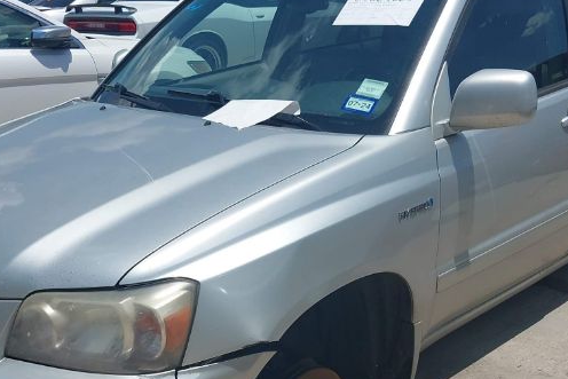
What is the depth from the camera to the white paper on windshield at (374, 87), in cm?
314.6
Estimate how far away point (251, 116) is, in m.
3.25
